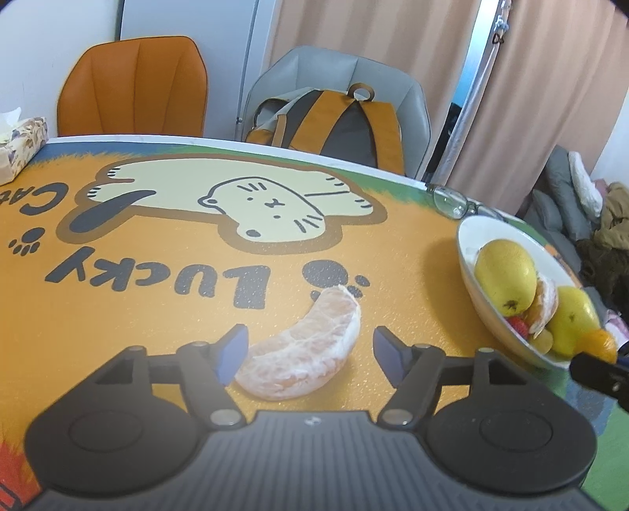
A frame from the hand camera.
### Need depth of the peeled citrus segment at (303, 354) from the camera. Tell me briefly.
About 13.9 cm.

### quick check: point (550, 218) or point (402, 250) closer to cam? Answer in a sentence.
Point (402, 250) sits closer.

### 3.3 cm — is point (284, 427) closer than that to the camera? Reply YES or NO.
NO.

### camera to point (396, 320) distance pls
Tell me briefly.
20.9 cm from the camera.

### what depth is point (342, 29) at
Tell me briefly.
102.3 cm from the camera.

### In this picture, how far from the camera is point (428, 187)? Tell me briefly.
Roughly 38.2 cm from the viewpoint.

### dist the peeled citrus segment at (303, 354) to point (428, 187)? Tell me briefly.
~33.1 cm

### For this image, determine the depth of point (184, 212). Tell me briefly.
Maybe 24.5 cm.

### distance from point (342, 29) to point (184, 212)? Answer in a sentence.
I get 130.9 cm.

